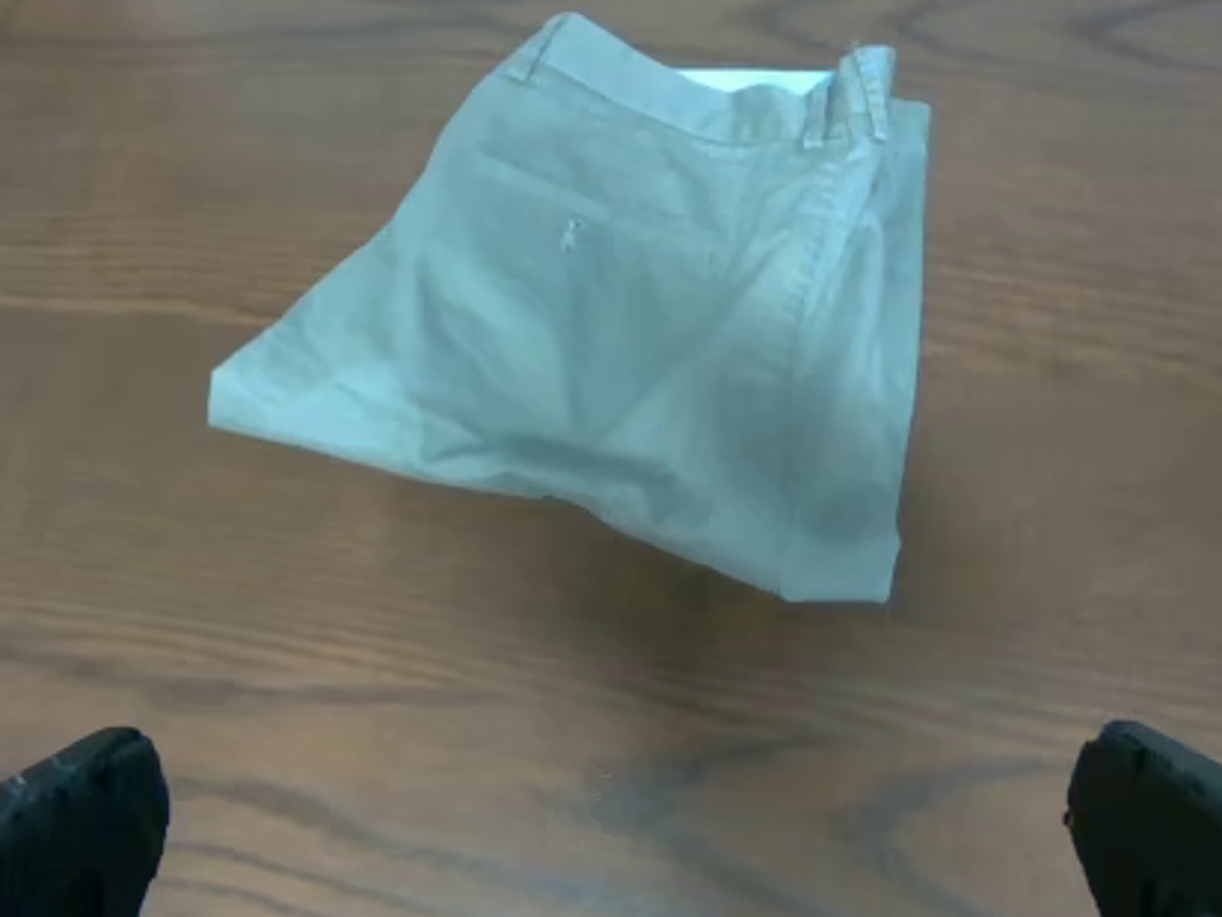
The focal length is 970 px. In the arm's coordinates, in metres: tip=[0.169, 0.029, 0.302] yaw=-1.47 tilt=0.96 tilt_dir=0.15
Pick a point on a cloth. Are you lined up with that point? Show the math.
Cloth: pixel (609, 333)
Where the gripper would land if lowered vertically: (672, 914)
Offset right in the image ≈ -0.025 m
Offset up in the image ≈ 0.245 m
Image right, in the arm's axes = (cos(yaw), sin(yaw)) = (cos(-1.47), sin(-1.47)) = (0.101, -0.995)
Image up, in the arm's axes = (-sin(yaw), cos(yaw)) = (0.995, 0.101)
Move = offset right × image right + offset up × image up = -0.025 × (0.101, -0.995) + 0.245 × (0.995, 0.101) = (0.241, 0.050) m
Goal = tip + move = (0.169, 0.029) + (0.241, 0.050) = (0.410, 0.079) m
Distance to move = √(0.241² + 0.050²) = 0.246 m
Lined up (within 0.02 m)? 0.246 ≥ 0.02, so no
